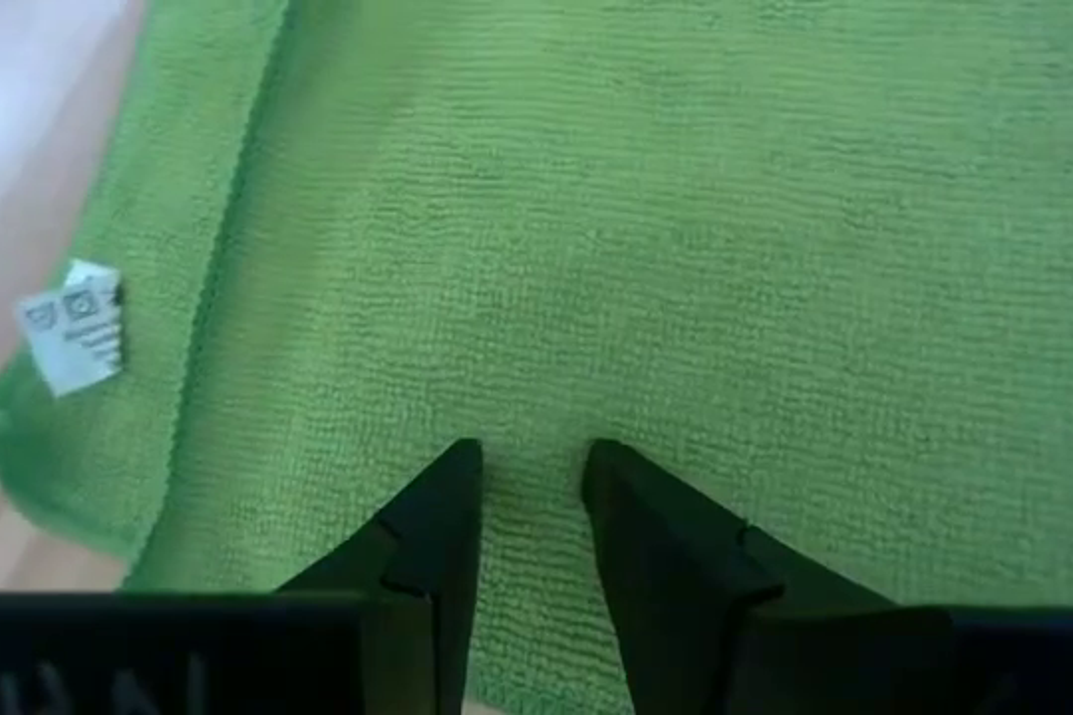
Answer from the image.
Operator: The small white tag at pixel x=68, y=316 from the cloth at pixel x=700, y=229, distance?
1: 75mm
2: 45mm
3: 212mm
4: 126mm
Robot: 4
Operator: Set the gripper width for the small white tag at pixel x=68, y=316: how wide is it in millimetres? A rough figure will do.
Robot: 19mm.
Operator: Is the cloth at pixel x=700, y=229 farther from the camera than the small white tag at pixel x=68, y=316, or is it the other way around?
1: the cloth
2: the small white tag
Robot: 2
